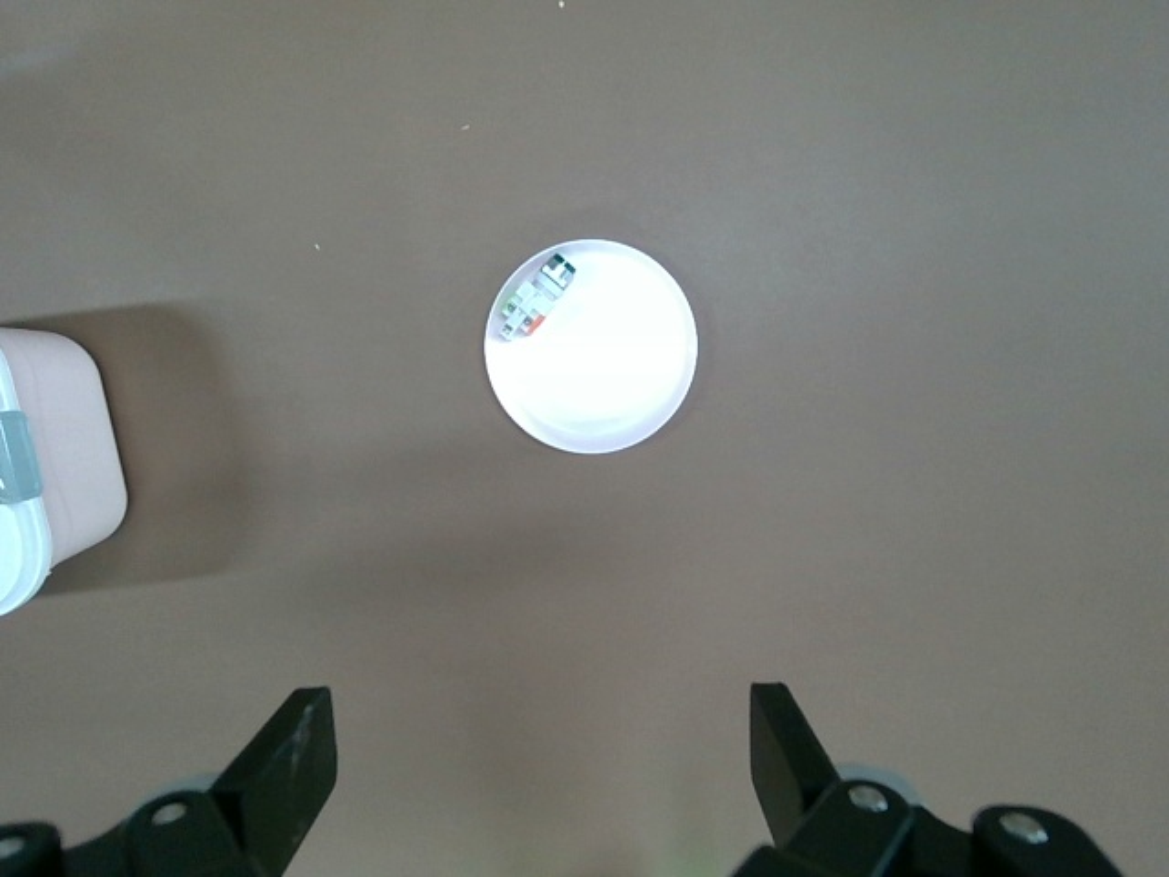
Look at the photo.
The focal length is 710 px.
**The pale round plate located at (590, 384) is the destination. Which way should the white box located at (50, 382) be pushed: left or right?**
Right.

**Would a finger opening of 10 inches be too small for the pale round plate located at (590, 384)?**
No.

